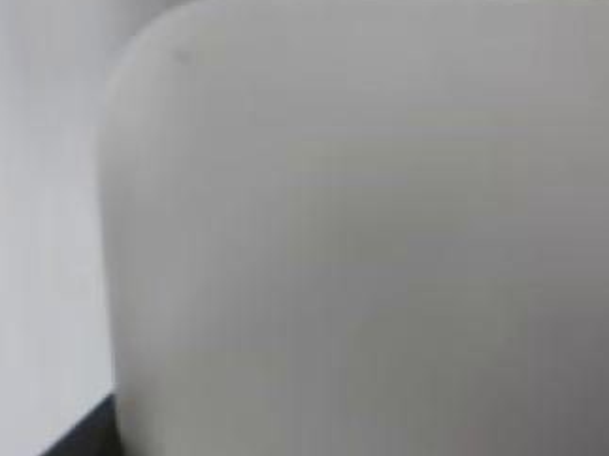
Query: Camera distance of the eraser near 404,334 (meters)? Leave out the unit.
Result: 0.10
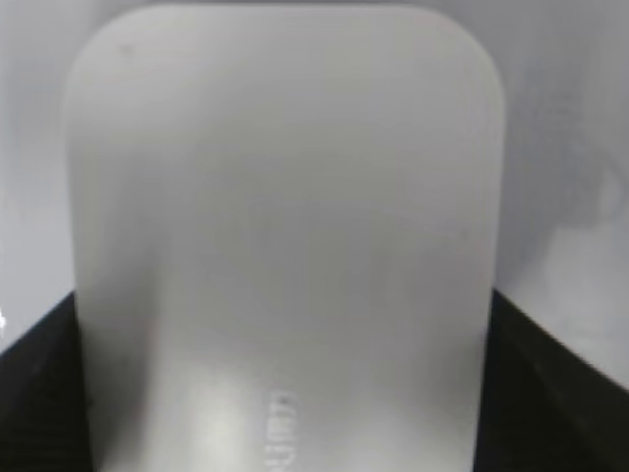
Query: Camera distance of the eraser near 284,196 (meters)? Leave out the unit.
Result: 0.10
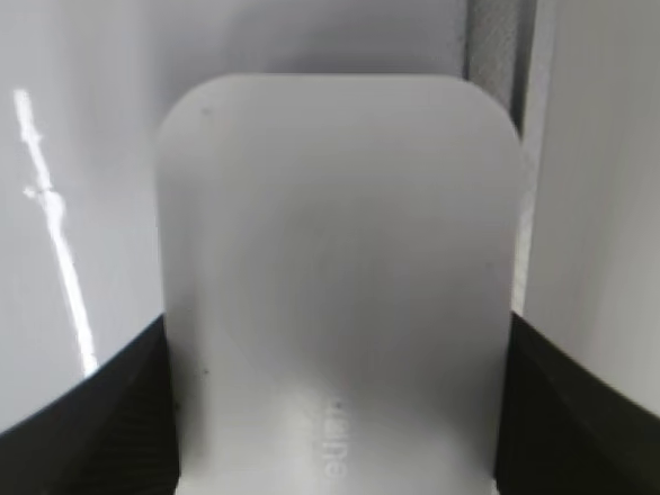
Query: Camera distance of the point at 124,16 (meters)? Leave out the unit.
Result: 0.13
